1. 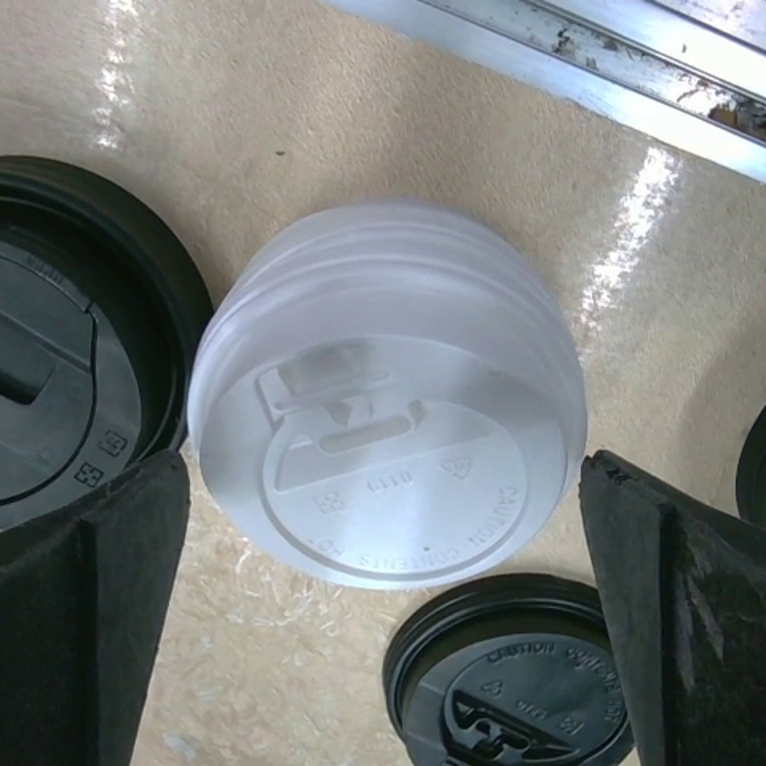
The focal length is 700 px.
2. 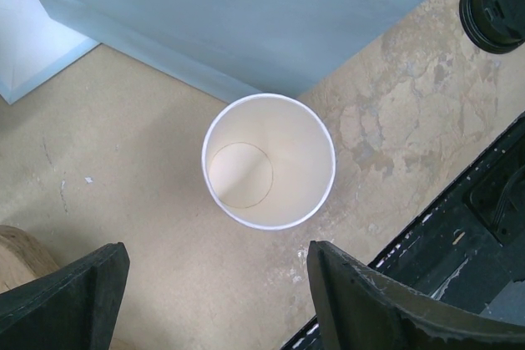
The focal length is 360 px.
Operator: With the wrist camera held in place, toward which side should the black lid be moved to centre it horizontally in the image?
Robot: Left.
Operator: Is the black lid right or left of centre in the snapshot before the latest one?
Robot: Left.
